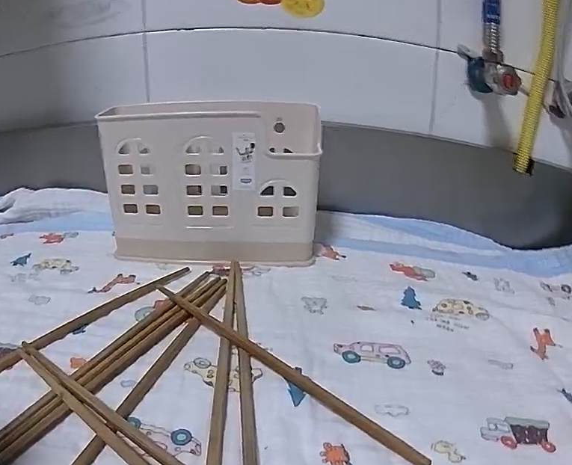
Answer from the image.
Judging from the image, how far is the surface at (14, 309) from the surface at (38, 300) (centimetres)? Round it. 2
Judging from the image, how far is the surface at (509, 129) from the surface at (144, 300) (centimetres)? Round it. 47
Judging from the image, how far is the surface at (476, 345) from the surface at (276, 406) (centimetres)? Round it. 18
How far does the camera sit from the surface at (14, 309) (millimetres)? 335
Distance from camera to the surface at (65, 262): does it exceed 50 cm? no
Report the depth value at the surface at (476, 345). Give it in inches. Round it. 13
